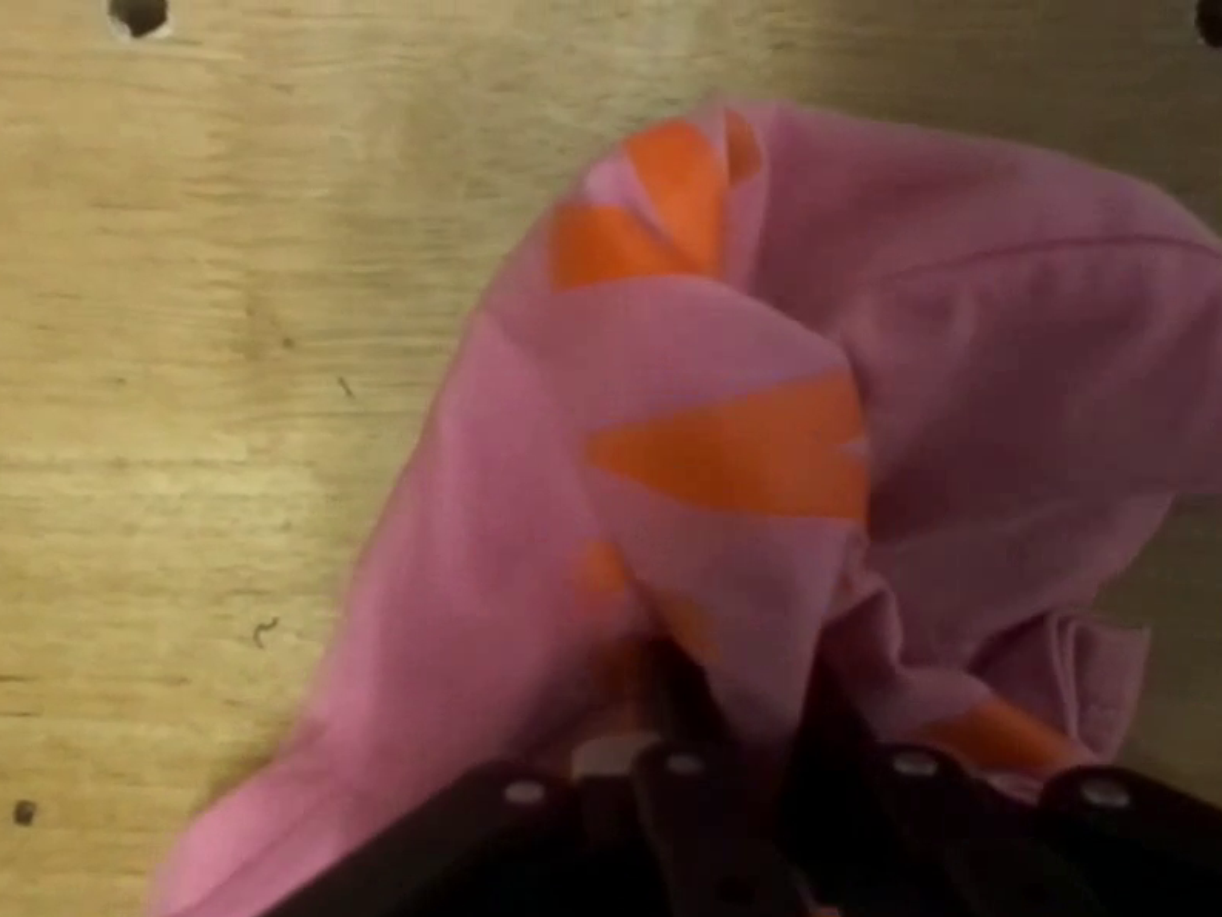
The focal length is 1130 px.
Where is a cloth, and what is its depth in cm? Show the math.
Position in the image: (871, 356)
Edge pixels: (605, 158), (754, 752)
Apparent span = √((754 - 605)² + (752 - 158)²) = 612 px
Physical span ≈ 8.3 cm
Distance from the camera = focal length × physical span / apparent span = 1130 × 8.3 / 612 = 15.3 cm
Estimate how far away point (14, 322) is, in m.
0.184
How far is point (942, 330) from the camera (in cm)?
15.8
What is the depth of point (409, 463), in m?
0.172
